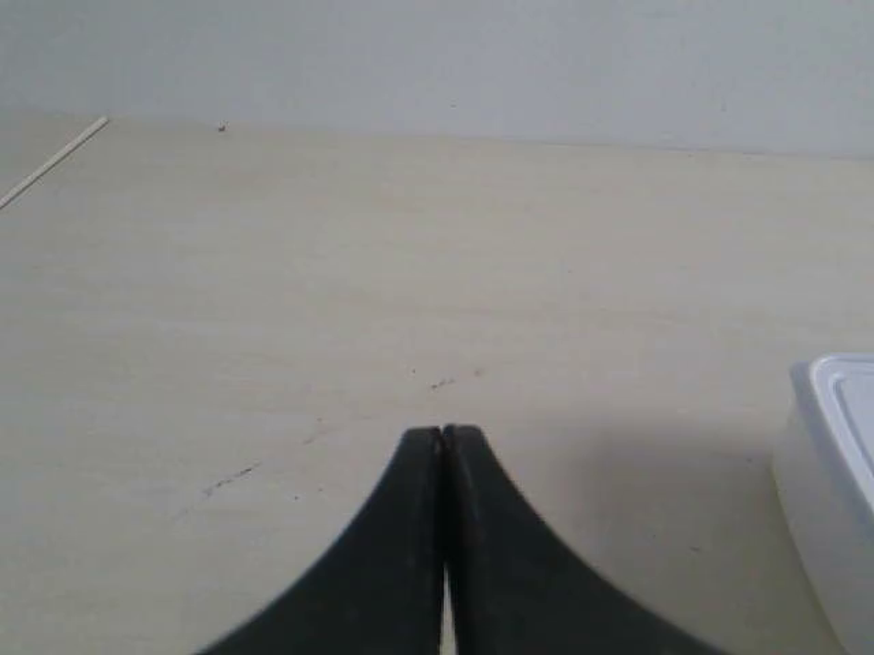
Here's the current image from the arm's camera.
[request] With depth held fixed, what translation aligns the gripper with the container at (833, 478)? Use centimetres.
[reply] right by 15.2 and down by 8.5
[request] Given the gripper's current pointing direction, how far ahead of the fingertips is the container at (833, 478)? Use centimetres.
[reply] 12.0
